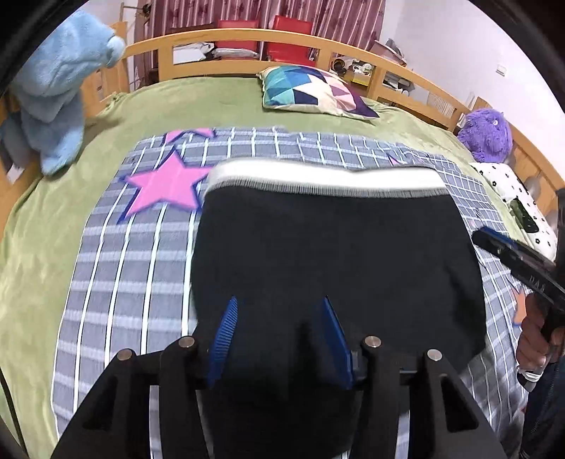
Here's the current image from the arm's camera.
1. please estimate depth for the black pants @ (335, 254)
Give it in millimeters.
around 190 millimeters
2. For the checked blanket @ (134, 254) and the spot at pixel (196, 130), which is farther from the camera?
the spot at pixel (196, 130)
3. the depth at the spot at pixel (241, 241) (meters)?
around 0.188 meters
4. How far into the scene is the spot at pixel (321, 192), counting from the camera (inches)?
around 8.7 inches
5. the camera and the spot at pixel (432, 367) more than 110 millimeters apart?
no
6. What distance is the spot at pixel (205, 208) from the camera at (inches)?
around 8.2 inches
